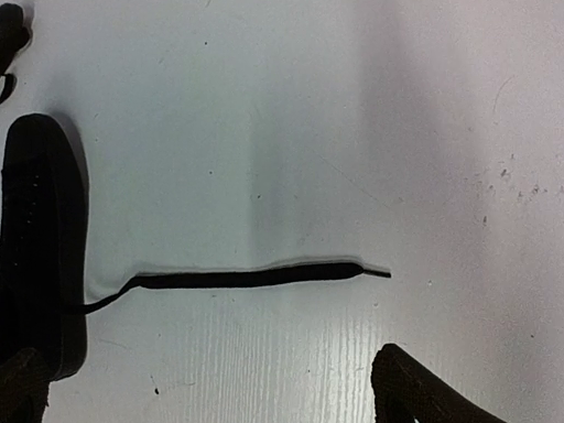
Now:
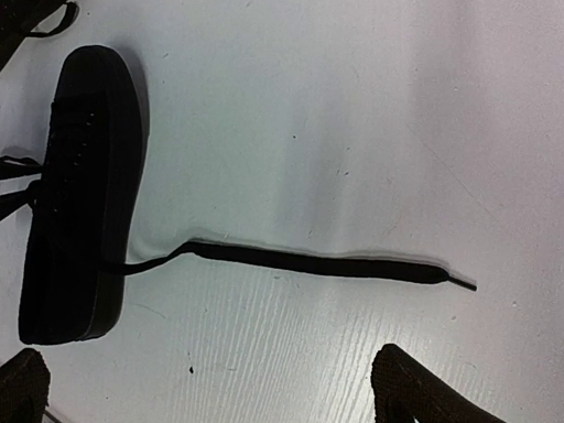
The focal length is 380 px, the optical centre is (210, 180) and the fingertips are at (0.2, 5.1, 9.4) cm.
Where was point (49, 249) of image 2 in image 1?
[14, 299]
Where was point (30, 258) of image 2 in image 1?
out of view
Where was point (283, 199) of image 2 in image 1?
[209, 227]
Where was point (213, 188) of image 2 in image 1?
[149, 227]
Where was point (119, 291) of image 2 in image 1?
[83, 329]
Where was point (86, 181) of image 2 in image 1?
[39, 235]
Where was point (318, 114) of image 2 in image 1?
[229, 150]
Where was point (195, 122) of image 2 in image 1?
[127, 172]
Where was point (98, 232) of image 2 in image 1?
[56, 279]
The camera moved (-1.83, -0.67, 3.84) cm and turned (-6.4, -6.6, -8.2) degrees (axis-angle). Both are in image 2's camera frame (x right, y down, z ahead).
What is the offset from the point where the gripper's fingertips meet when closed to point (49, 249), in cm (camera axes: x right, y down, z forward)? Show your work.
Same point in image 1: (14, 299)
Lens distortion: too large to triangulate
Depth ≈ 26.8 cm
Right of the camera ≈ -12.2 cm
Down from the camera ≈ 5.3 cm
From the fingertips = (right, down, depth) - fingertips = (-12.2, 5.3, 26.8) - (0.2, 5.1, 9.4) = (-12.4, 0.2, 17.4) cm
Between the fingers? no
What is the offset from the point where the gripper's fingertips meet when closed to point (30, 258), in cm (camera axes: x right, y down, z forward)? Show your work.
Same point in image 1: out of view, so can't triangulate
Depth ≈ 27.2 cm
Right of the camera ≈ -14.1 cm
Down from the camera ≈ 6.1 cm
From the fingertips = (right, down, depth) - fingertips = (-14.1, 6.1, 27.2) - (0.2, 5.1, 9.4) = (-14.3, 1.0, 17.8) cm
Between the fingers? no
